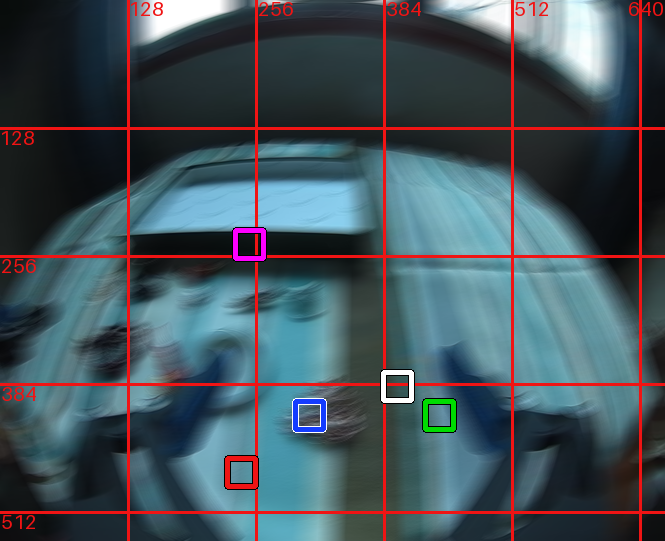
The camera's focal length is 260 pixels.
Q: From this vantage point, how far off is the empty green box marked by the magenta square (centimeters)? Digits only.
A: 25.6
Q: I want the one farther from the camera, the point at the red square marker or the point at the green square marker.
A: point at the green square marker
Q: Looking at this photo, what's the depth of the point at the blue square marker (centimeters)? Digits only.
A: 15.5
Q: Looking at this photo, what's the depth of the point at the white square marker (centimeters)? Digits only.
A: 17.7
